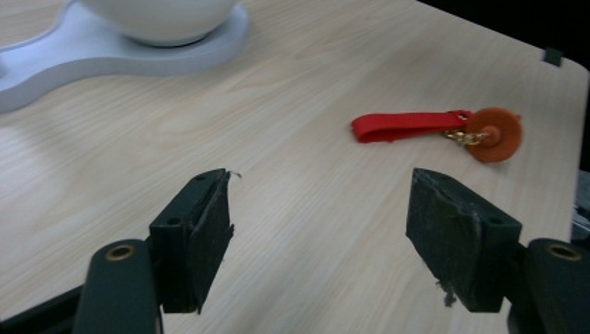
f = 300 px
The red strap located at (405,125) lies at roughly 23.0 centimeters from the camera.
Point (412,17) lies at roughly 41.0 centimeters from the camera.
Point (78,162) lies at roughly 18.6 centimeters from the camera.
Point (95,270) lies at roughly 6.0 centimeters from the camera.
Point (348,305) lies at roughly 15.2 centimeters from the camera.
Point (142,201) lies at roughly 17.4 centimeters from the camera.
